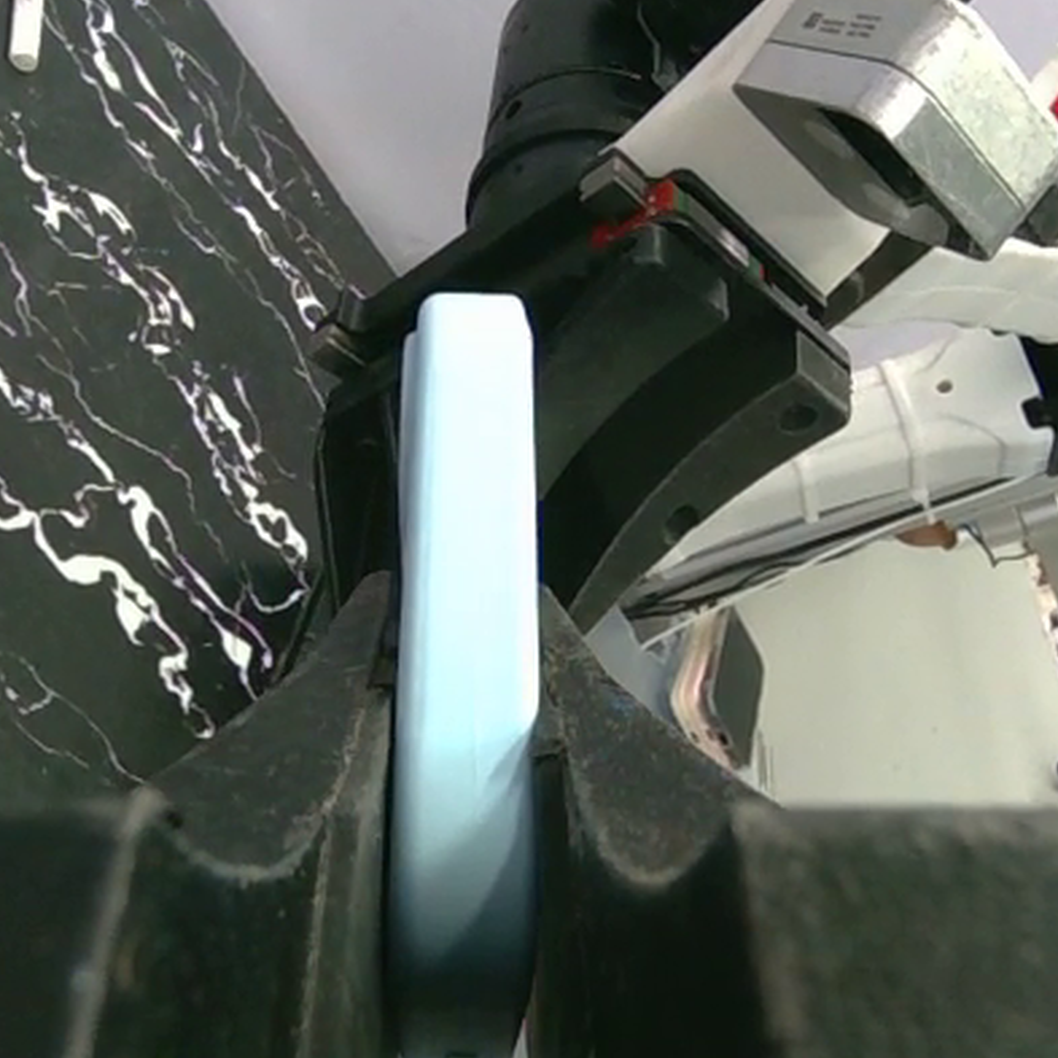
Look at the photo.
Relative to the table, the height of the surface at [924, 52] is 33.8 centimeters.
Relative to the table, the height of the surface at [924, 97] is 33.5 centimeters.
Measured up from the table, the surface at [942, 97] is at 33.8 centimeters.
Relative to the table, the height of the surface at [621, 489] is 25.3 centimeters.
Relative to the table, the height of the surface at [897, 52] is 33.4 centimeters.
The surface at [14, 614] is 0.0 centimeters above the table.
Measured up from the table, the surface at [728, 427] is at 27.9 centimeters.
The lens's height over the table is 33.2 centimeters.
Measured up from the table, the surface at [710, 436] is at 27.5 centimeters.
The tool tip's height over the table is 26.2 centimeters.
